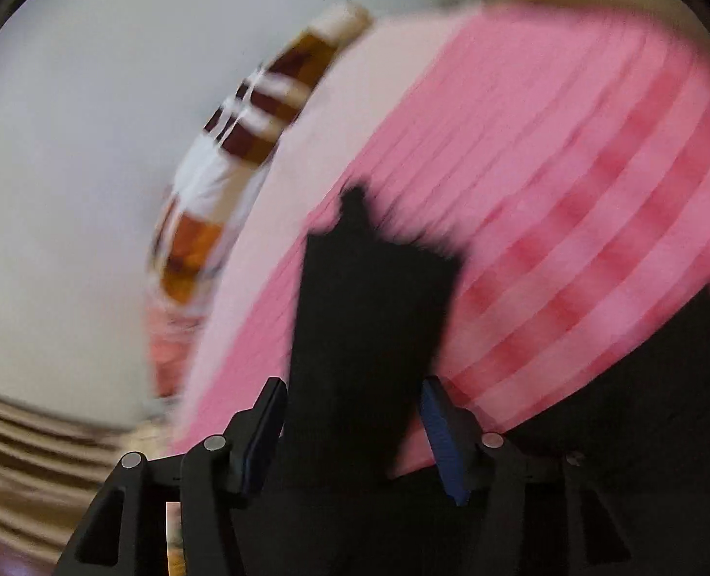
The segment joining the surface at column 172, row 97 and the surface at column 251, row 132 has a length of 22.0 centimetres.
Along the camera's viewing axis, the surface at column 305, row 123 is 30.9 centimetres out.
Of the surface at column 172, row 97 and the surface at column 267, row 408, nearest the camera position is the surface at column 267, row 408.
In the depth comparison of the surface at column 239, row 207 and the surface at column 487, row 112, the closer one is the surface at column 487, row 112.
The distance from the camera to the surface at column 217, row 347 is 36.8 centimetres.
